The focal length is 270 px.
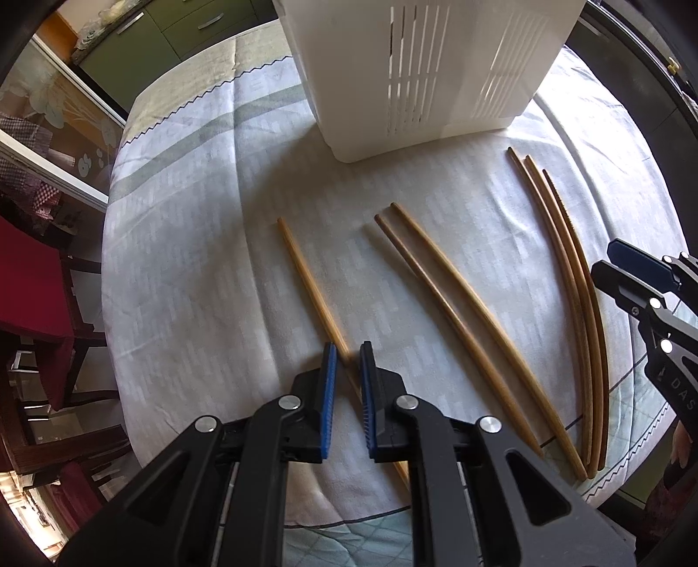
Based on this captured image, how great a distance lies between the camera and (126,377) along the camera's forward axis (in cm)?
13.9

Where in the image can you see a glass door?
[48,105]

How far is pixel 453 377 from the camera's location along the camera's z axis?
0.403ft

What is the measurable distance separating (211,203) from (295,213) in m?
0.060

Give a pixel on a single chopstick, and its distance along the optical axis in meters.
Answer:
(306, 279), 0.136 meters

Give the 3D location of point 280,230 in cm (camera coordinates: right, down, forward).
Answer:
(-3.7, -3.1, 14.2)

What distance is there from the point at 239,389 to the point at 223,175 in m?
0.133

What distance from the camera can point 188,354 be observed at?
13.7cm

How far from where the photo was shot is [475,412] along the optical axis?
11.9 centimetres

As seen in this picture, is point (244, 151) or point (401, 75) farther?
point (244, 151)

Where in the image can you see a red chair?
[26,279]

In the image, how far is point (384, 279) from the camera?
0.438 ft

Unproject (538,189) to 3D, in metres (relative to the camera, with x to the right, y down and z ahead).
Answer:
(0.124, -0.063, 0.133)

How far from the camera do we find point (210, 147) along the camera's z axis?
0.159 metres

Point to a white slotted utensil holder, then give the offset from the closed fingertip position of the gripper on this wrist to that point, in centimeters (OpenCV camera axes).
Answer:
(428, 66), offset (3.4, -12.6, -5.1)

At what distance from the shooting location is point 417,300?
13.0 centimetres

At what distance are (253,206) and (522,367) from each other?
17.6 cm

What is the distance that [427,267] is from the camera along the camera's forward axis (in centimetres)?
13.2

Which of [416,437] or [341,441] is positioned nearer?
[416,437]

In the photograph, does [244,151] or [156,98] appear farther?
[156,98]
